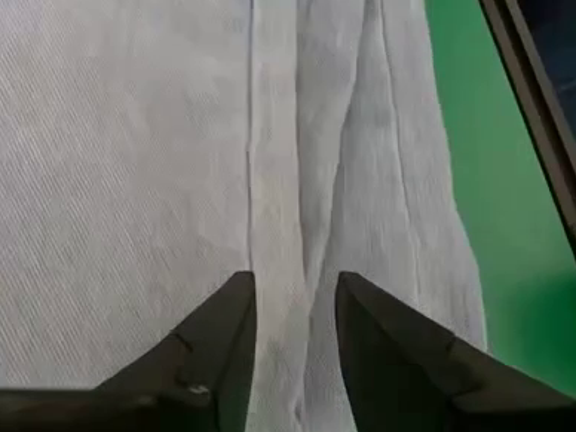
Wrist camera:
(1) Judging from the image, how far is the spot at pixel <520, 86> from the spot at pixel <490, 23>?
A. 115 mm B. 67 mm C. 39 mm
Solution: C
(2) please estimate depth for the spot at pixel <466, 201>
A. 382 mm B. 115 mm C. 209 mm D. 697 mm
Solution: C
(3) For this image, is the spot at pixel <490, 23> less than 500 mm away from the camera?
A. No B. Yes
Solution: B
(4) Would the spot at pixel <545, 48> be more than 640 mm from the camera in this shot?
A. Yes B. No
Solution: B
(5) Which is closer to where the photo was taken from, the spot at pixel <560, 349> or the spot at pixel <555, 61>?
A. the spot at pixel <555, 61> B. the spot at pixel <560, 349>
Solution: B
